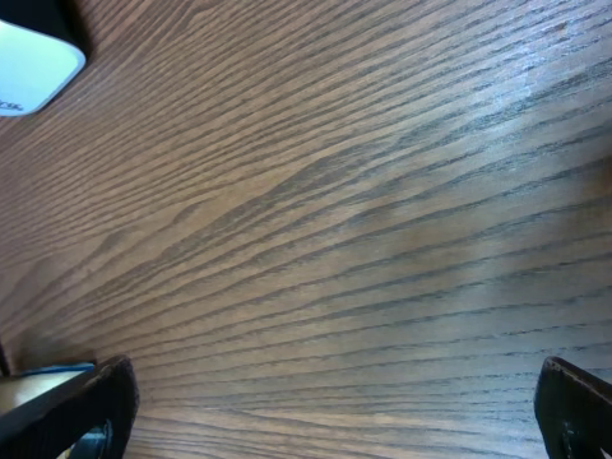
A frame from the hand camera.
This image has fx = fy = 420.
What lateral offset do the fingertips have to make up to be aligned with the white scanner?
Left by 16.5 cm.
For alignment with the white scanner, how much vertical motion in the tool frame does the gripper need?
Up by 6.4 cm.
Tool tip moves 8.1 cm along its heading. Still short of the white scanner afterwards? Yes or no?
Yes.
